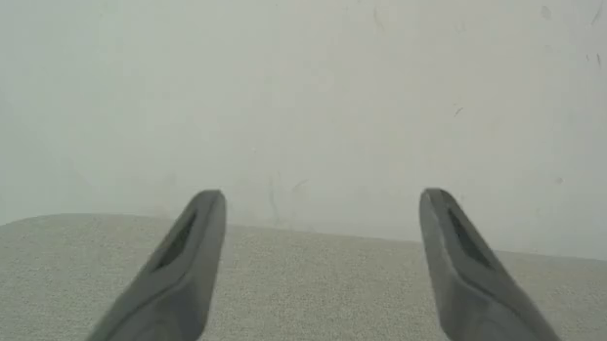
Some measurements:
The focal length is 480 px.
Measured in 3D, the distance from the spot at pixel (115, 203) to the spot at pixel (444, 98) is 18 inches.
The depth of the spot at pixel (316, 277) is 17 inches.
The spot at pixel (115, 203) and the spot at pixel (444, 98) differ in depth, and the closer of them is the spot at pixel (444, 98).
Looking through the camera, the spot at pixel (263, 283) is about 17 inches away.
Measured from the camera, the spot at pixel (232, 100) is 24 inches away.
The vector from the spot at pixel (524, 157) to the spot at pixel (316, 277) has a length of 14 inches.
